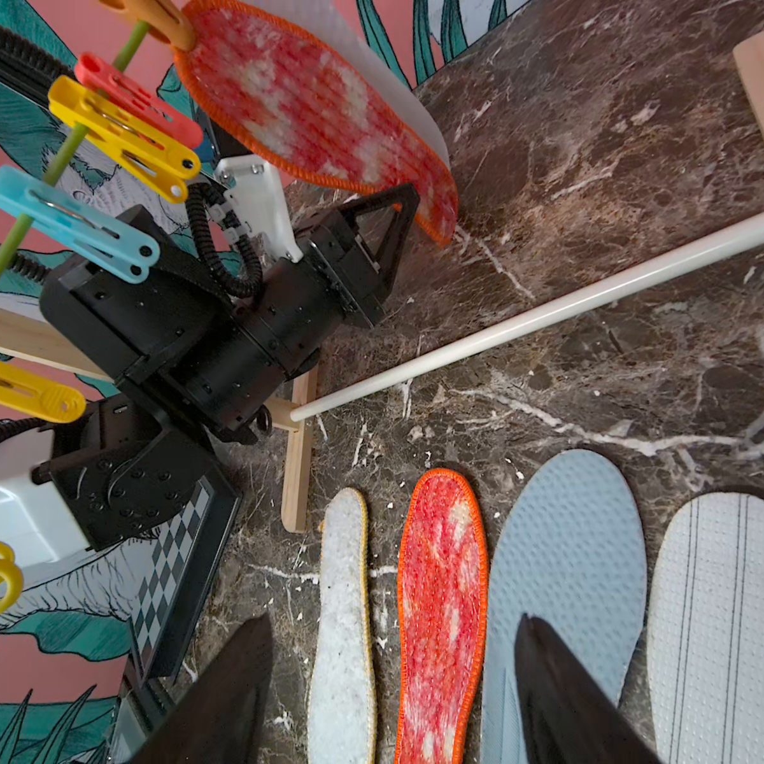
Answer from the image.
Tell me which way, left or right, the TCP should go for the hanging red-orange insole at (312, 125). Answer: left
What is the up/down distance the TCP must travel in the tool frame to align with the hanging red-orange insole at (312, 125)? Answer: up: 0.107 m
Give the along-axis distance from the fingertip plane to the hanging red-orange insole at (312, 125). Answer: 0.231 m
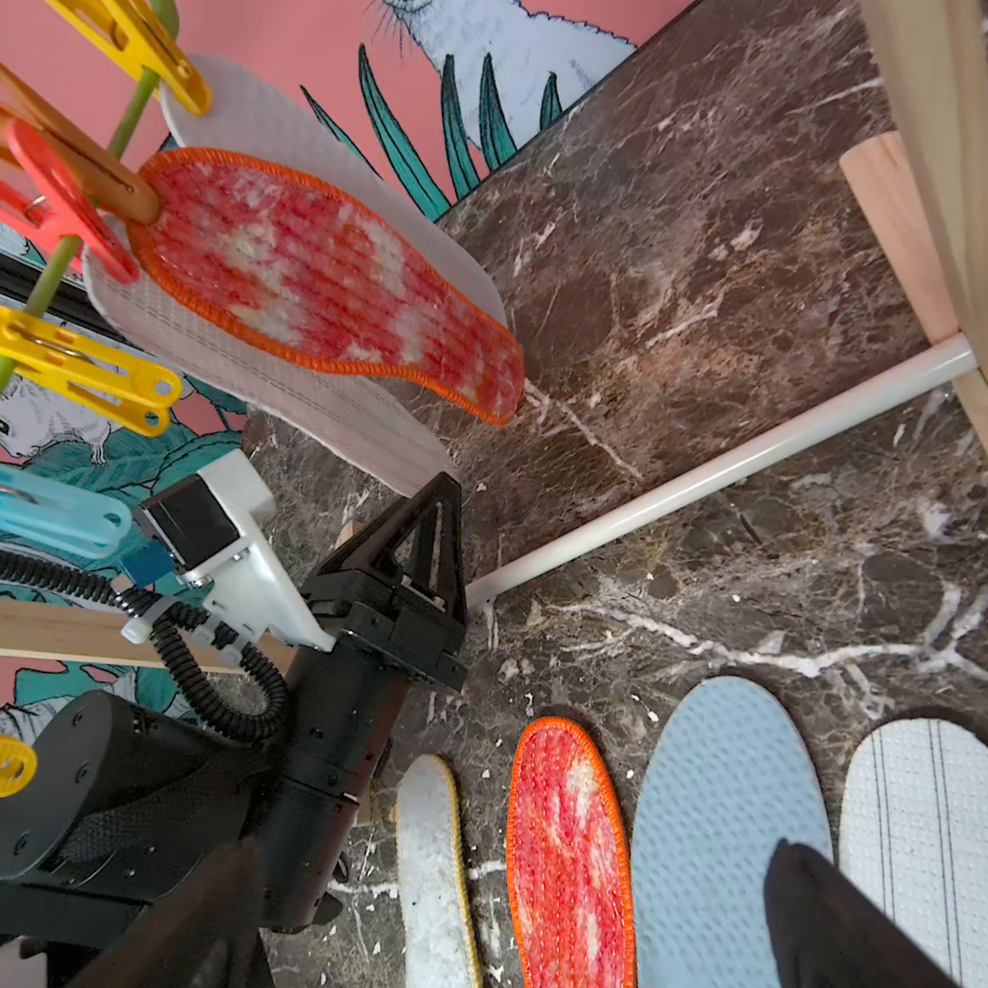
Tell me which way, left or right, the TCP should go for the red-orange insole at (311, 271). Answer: left
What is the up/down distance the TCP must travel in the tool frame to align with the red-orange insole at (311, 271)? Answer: up: 0.071 m
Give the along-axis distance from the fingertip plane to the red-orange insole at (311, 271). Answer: 0.206 m
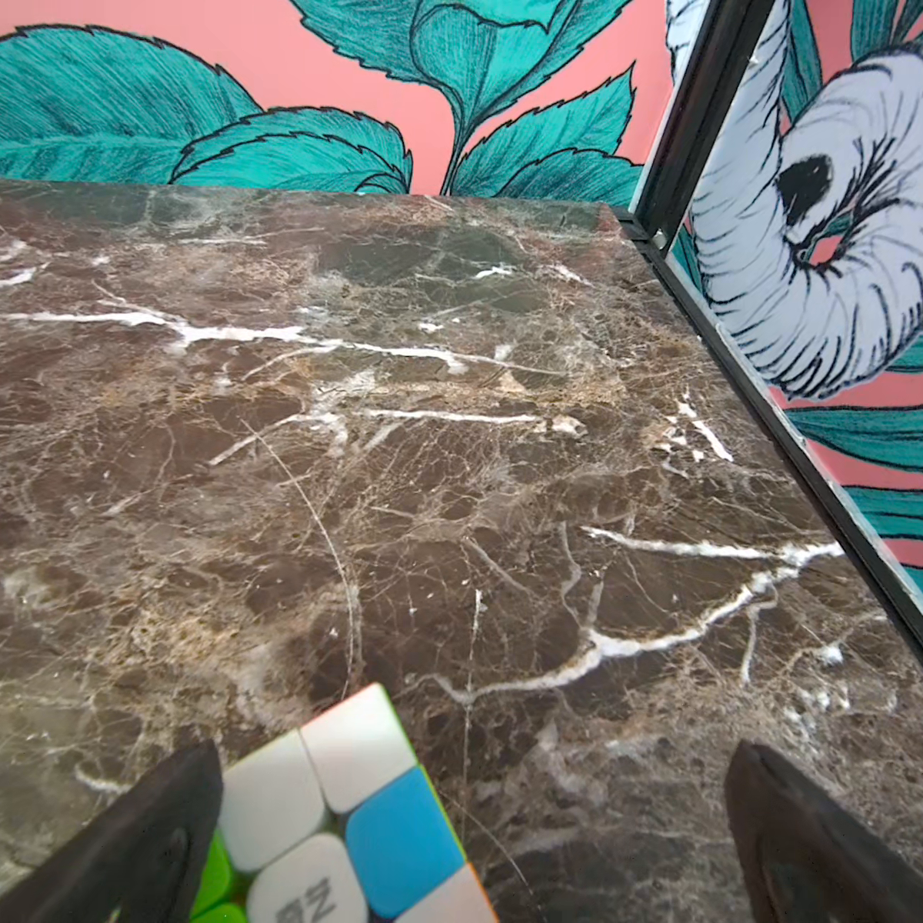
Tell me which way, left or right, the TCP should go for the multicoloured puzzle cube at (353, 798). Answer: left
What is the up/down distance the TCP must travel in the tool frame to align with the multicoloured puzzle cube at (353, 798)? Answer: down: 0.010 m
